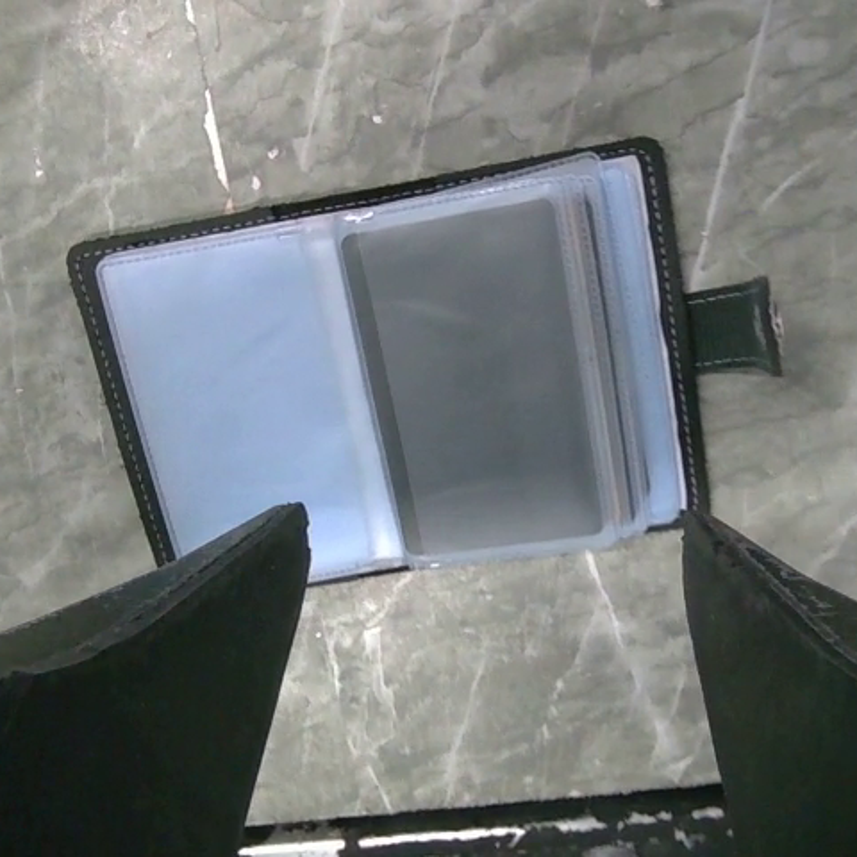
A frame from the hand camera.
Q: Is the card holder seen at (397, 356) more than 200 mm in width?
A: Nope
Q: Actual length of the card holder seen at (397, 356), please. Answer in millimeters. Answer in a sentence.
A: Based on the photo, the length of the card holder seen at (397, 356) is estimated at 157 mm.
